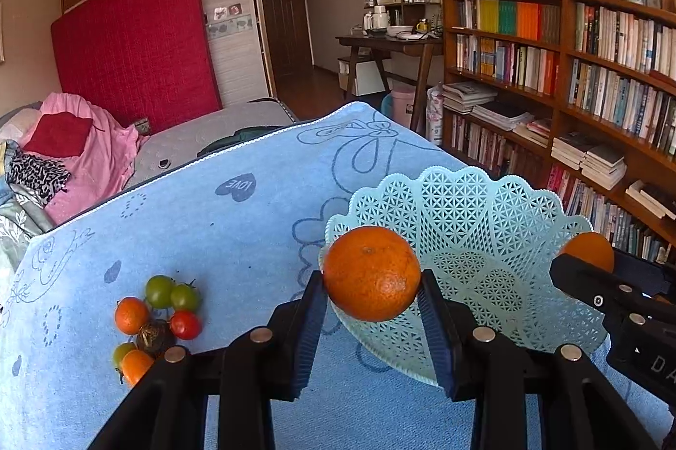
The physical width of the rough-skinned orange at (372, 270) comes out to 37 millimetres.
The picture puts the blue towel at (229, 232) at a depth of 317 millimetres.
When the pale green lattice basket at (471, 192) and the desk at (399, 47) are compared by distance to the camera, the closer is the pale green lattice basket.
